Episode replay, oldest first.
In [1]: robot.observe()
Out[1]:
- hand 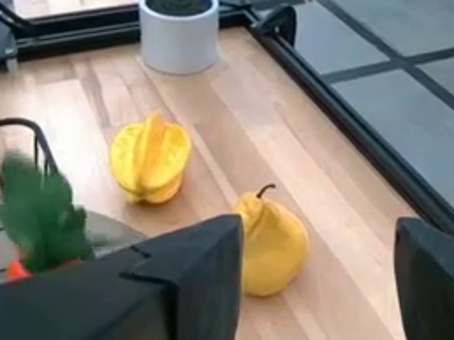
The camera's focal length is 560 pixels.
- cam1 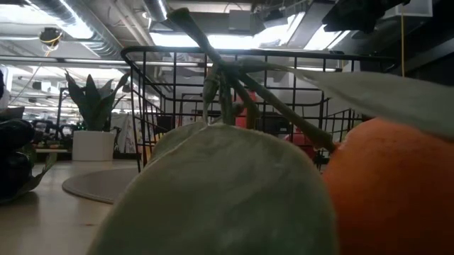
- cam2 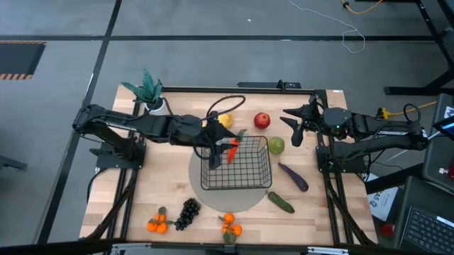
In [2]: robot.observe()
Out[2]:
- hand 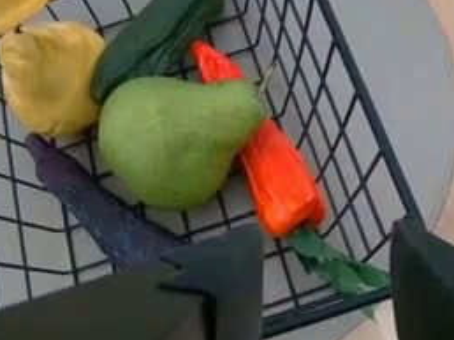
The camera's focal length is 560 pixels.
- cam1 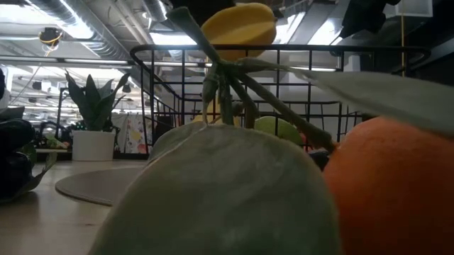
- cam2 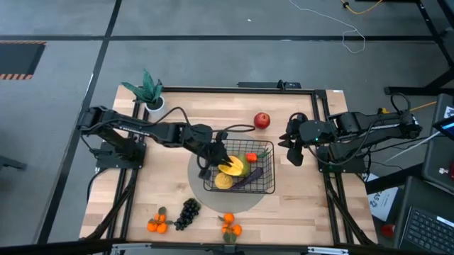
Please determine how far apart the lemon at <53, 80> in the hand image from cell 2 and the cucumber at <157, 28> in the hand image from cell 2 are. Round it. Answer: ~3 in
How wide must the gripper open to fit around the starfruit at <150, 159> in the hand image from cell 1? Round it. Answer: ~3 in
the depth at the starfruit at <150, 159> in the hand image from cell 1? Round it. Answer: ~20 in
